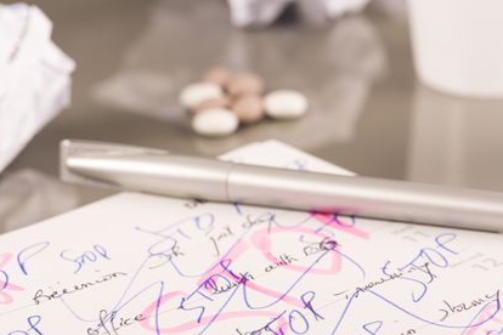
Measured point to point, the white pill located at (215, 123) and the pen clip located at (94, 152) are 46 mm apart.
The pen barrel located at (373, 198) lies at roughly 409 mm from the camera.
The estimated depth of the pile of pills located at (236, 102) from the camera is 483 mm.
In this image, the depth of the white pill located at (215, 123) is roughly 468 mm.
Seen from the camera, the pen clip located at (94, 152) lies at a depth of 436 mm.
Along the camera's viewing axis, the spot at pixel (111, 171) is 430 mm out.
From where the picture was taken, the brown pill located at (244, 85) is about 490 mm away.
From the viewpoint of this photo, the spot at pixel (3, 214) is 433 mm away.
